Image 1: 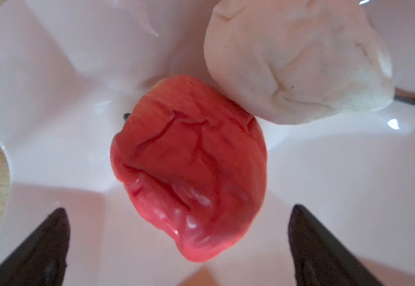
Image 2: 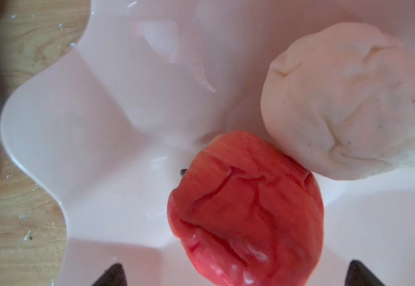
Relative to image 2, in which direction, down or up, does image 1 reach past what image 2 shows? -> down
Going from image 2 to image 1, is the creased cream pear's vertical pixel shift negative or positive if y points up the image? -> positive
